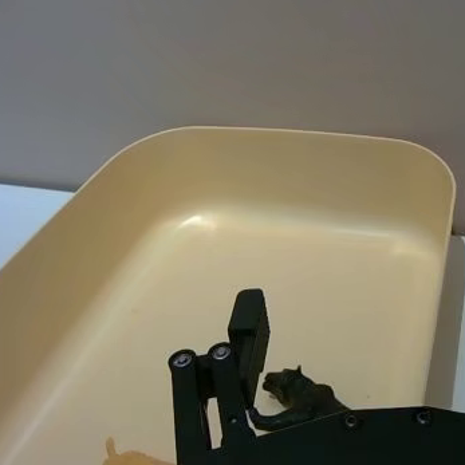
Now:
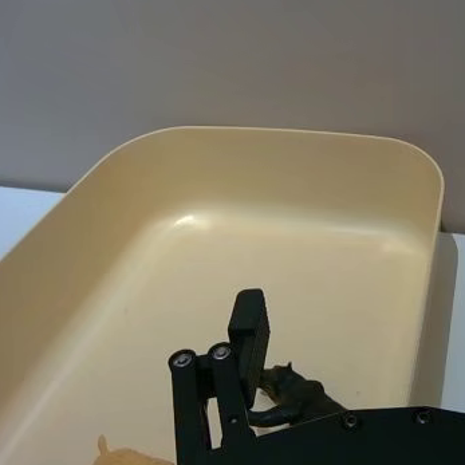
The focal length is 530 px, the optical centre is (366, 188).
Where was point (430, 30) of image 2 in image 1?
[444, 32]
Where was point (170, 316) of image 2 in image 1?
[178, 318]
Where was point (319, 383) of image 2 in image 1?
[329, 388]
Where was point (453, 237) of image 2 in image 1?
[463, 240]
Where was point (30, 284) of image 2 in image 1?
[37, 285]
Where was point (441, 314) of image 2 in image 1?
[451, 318]
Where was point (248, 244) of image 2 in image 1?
[256, 245]
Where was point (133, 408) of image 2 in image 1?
[140, 410]
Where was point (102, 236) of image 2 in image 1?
[109, 236]
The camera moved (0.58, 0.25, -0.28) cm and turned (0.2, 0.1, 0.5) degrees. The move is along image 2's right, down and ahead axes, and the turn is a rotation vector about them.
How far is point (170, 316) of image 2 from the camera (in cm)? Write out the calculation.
Same point in image 1: (178, 318)
Lens distortion: small
With the camera's turn undone = (178, 318) rotated by (-0.2, -0.1, -0.5) degrees = (178, 322)
Shift in x = 178 - 170 = 8 px, too small to triangulate
Estimated depth ≈ 36.4 cm
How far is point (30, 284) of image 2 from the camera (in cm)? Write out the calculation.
Same point in image 1: (37, 285)
Lens distortion: small
With the camera's turn undone = (37, 285) rotated by (-0.2, -0.1, -0.5) degrees = (36, 290)
Shift in x = 36 - 30 = 6 px, too small to triangulate
Estimated depth ≈ 32.1 cm
